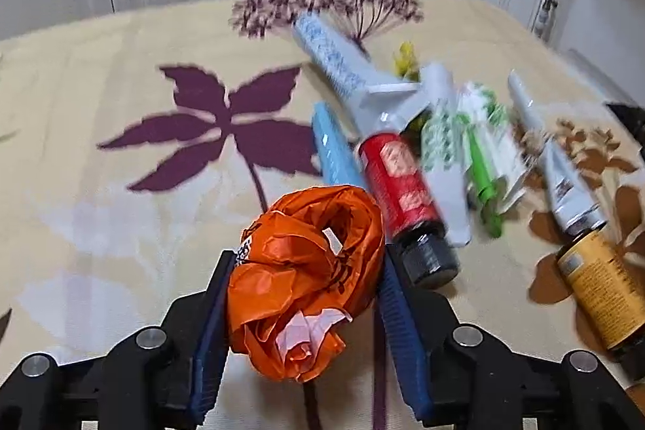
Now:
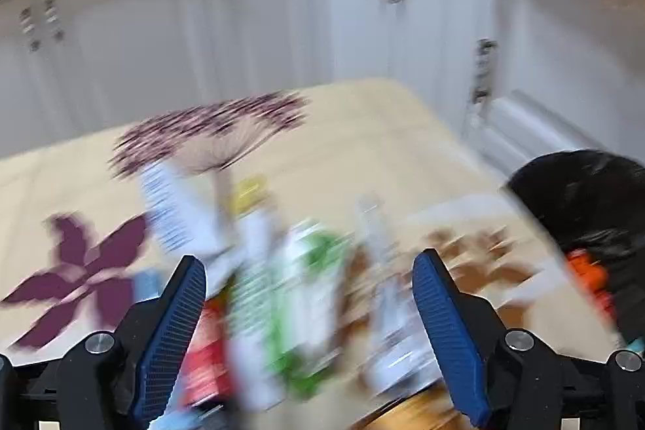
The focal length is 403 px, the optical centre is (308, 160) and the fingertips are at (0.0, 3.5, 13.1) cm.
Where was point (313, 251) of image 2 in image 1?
[489, 105]
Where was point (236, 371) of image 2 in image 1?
[440, 201]
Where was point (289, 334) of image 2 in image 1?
[489, 167]
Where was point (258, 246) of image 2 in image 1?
[443, 91]
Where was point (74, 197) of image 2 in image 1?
[189, 52]
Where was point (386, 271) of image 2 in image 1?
[542, 137]
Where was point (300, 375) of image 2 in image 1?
[496, 209]
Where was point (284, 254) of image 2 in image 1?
[470, 101]
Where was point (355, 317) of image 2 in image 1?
[530, 166]
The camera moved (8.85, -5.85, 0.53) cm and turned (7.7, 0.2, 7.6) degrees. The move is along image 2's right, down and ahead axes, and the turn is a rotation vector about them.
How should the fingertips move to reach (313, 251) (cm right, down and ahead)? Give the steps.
In image 1: (489, 105)
Lens distortion: too large to triangulate
Depth ≈ 19.1 cm
Right of the camera = (x − centre x) × depth / focal length = (313 − 308) × 19.1 / 403 = 0.2 cm
Down from the camera = (y − centre y) × depth / focal length = (251 − 160) × 19.1 / 403 = 4.3 cm
Offset = (right, down, depth) − fingertips = (0.2, 4.3, 19.1) − (0.0, 3.5, 13.1) = (0.2, 0.8, 6.0) cm
If I closed now, would that point be between the fingertips? no
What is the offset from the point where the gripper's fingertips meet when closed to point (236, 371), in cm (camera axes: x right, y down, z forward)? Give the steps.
In image 1: (440, 201)
Lens distortion: significant, but it mostly cancels in the depth
Without the rotation = (440, 201) rotated by (-7.7, -0.2, -7.6) degrees = (449, 238)
Disparity in x = 449 − 236 = 213 px
Pixels from centre = 449 − 308 = 141 px
Depth = (focal length × move right − pixels from centre × move ahead) / disparity = (403 × 8.85 − 141 × 0.53) / 213 = (3566.55 − 74.73) / 213 = 3491.82 / 213 = 16.4 cm
Right of the camera ≈ -3.3 cm
Down from the camera ≈ 9.6 cm
Offset = (right, down, depth) − fingertips = (-3.3, 9.6, 16.4) − (0.0, 3.5, 13.1) = (-3.3, 6.1, 3.3) cm
If I closed now, would that point be between the fingertips? no
